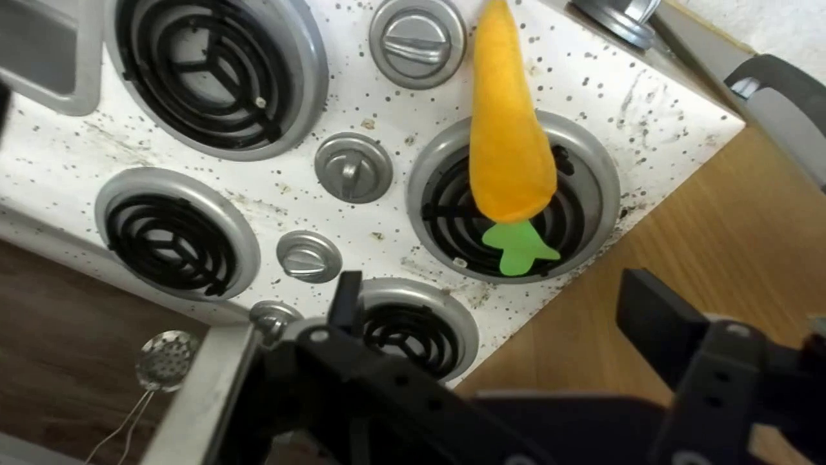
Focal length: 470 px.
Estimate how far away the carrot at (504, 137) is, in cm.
24.1
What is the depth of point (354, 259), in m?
0.364
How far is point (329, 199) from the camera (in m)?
0.332
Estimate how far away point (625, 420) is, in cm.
8.6
